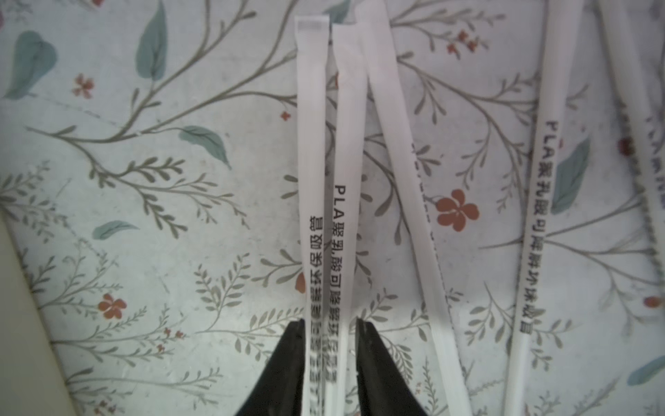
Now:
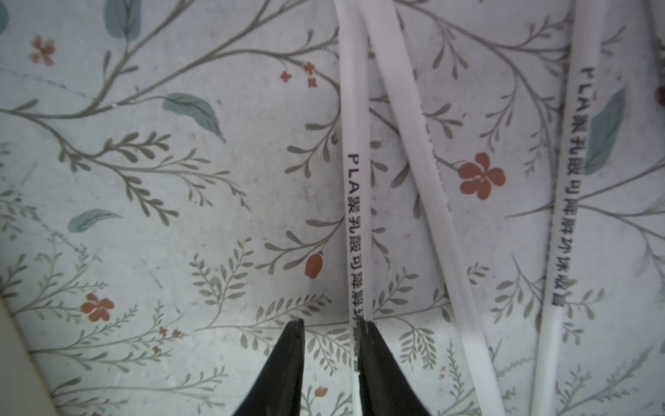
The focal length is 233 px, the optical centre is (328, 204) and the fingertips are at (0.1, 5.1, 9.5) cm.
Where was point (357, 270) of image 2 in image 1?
[336, 288]
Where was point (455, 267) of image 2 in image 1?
[435, 288]
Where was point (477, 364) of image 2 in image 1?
[450, 382]
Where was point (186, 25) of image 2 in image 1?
[203, 69]
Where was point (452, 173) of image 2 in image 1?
[431, 206]
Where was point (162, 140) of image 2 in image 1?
[177, 165]
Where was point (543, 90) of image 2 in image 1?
[514, 137]
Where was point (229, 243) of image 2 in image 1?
[229, 256]
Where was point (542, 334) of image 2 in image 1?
[511, 357]
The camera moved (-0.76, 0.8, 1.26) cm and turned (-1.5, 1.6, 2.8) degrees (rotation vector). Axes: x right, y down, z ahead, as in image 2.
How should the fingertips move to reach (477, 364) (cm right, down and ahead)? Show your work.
Match in image 1: (450, 382)
Lens distortion: small
Corrected for the turn = (450, 382) rotated by (1.5, -1.6, -2.8) degrees = (448, 364)
Shift in x = 448 - 477 = -29 px
Pixels from centre = 448 - 328 = 120 px
Depth = (focal length * move right - pixels from centre * move ahead) / shift = (233 * (-0.76) - 120 * 1.26) / (-29) = (-177.08 - 151.2) / (-29) = -328.28 / (-29) = 11.3 cm
Right of the camera: about 7.2 cm
Down from the camera: about 7.2 cm
Offset = (right, down, depth) - fingertips = (7.2, 7.2, 11.3) - (0.1, 5.1, 9.5) = (7.1, 2.1, 1.8) cm
If I closed now, would that point be between the fingertips? no
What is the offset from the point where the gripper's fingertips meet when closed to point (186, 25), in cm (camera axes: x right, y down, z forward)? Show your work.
Match in image 1: (203, 69)
Lens distortion: small
Corrected for the turn = (203, 69) rotated by (1.5, -1.6, -2.8) degrees = (186, 65)
Shift in y = 65 - 25 = 40 px
Pixels from centre = 65 - 204 = -139 px
Depth = (focal length * move down - pixels from centre * move ahead) / shift = (233 * 0.8 - (-139) * 1.26) / 40 = (186.4 - (-175.14)) / 40 = 361.54 / 40 = 9.0 cm
Right of the camera: about -5.6 cm
Down from the camera: about -6.5 cm
Offset = (right, down, depth) - fingertips = (-5.6, -6.5, 9.0) - (0.1, 5.1, 9.5) = (-5.7, -11.6, -0.5) cm
If I closed now, would that point be between the fingertips? no
